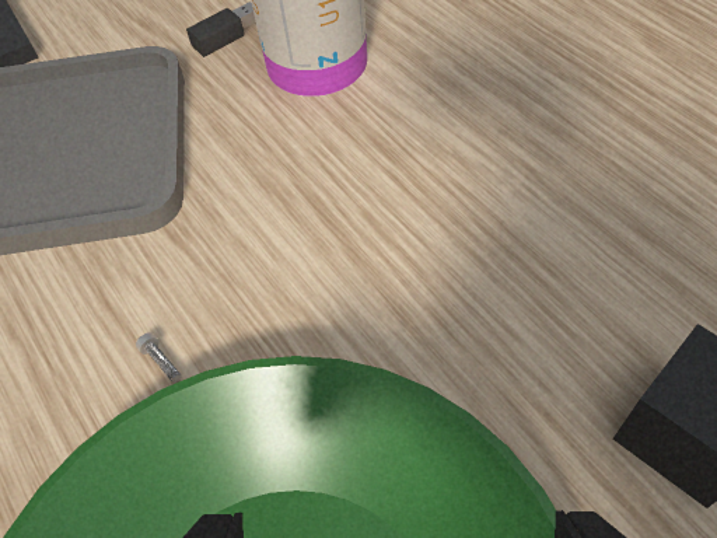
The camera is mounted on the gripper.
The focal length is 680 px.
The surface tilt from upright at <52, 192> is 90°.
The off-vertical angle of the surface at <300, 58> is 0°.
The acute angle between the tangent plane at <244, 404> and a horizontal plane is 35°.
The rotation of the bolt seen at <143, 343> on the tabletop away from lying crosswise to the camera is 48°.
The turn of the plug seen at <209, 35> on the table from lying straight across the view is 39°.
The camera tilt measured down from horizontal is 56°.
